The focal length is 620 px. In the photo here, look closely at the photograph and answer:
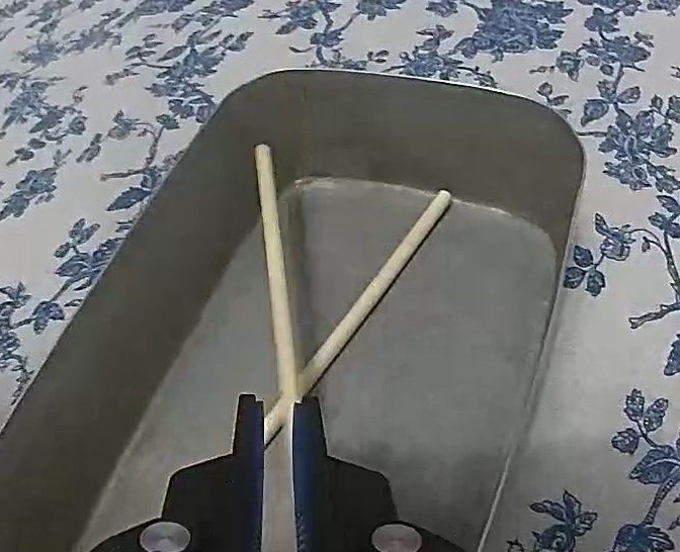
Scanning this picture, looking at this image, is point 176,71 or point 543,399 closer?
point 543,399

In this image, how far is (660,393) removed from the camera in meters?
0.178

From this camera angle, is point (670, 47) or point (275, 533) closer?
point (275, 533)

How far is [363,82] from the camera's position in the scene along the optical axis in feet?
0.675

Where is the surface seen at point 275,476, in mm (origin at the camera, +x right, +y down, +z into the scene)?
(-19, 62, 184)

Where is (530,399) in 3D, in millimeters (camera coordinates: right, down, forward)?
(58, 37, 181)

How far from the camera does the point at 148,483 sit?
188 mm

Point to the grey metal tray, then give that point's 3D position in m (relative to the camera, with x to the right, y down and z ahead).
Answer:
(532, 228), at (0.070, -0.017, 0.217)

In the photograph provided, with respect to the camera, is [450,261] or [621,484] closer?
[621,484]

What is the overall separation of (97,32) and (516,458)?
1.197 ft

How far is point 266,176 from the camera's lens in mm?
228

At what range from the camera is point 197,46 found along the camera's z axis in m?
0.337

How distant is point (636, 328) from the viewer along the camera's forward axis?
192 millimetres

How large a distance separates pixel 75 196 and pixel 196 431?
0.142 meters

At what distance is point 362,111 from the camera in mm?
217

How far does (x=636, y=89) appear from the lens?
0.258 m

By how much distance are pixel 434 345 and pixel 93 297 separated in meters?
0.107

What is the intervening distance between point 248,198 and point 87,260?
7.7cm
